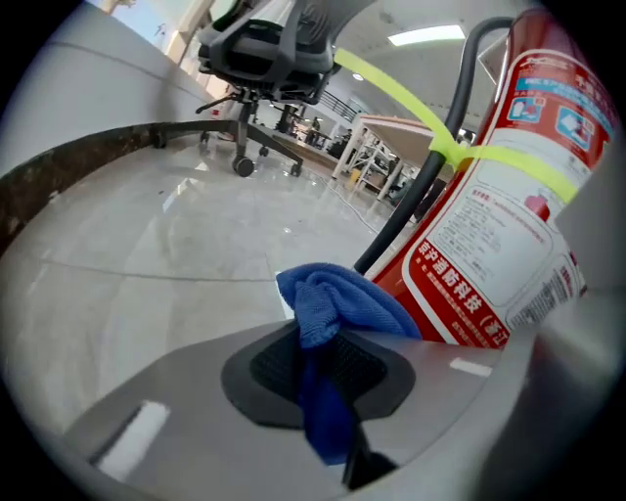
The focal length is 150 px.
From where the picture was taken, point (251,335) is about 7.2 centimetres away.
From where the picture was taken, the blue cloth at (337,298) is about 9.8 centimetres away.
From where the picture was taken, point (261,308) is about 14.5 centimetres away.
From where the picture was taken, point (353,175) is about 330.9 centimetres away.
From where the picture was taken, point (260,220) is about 27.2 centimetres away.
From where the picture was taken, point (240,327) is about 12.0 centimetres away.
